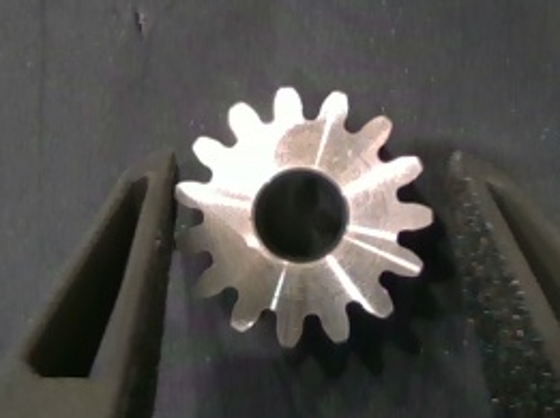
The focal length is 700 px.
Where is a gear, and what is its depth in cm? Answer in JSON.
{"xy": [303, 181], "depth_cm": 12.1}
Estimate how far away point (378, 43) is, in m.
0.137
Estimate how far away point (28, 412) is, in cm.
7.2
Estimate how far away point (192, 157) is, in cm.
13.9
